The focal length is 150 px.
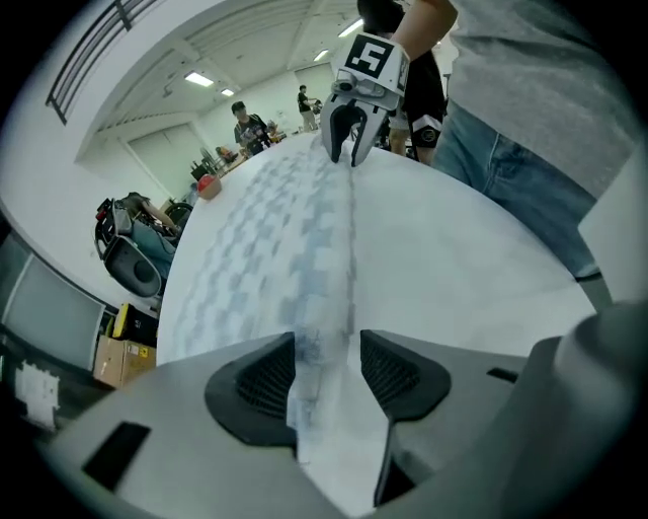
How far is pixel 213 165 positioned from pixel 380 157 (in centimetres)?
556.6

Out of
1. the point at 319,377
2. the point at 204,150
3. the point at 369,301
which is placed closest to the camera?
the point at 319,377

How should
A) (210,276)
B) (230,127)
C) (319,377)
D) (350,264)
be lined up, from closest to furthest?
1. (319,377)
2. (350,264)
3. (210,276)
4. (230,127)

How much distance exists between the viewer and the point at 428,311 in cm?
10.7

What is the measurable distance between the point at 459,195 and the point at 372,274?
17.1 cm

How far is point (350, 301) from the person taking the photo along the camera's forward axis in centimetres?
12.9

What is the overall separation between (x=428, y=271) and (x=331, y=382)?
12.5 centimetres

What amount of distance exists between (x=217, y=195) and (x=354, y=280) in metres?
0.58

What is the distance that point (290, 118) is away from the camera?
14.648ft

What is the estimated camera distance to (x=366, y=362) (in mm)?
80

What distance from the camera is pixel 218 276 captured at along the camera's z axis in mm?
192

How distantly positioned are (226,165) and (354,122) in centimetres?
673.0

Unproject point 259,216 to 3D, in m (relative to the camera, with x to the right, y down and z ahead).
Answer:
(-0.111, -0.069, 0.242)

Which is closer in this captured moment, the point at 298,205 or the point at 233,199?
the point at 298,205

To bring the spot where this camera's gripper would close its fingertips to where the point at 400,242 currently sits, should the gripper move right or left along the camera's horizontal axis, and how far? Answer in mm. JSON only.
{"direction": "right", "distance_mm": 69}

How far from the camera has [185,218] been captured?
1.49 m

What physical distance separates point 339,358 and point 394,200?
0.19m

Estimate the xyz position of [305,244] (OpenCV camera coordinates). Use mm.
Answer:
(-23, -14, 169)

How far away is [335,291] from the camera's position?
0.13 metres

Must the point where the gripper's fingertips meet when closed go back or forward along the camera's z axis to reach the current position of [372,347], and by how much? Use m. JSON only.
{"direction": "back", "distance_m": 0.033}

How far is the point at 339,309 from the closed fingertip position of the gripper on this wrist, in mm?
17

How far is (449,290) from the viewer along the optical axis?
0.11 meters

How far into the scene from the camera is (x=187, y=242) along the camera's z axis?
1.094ft

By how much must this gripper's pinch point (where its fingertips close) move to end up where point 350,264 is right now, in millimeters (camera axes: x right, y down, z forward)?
(17, -47, 39)

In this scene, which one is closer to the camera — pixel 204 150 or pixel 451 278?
pixel 451 278

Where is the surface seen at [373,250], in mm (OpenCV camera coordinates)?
(48, -7, 153)

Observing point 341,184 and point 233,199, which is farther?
point 233,199
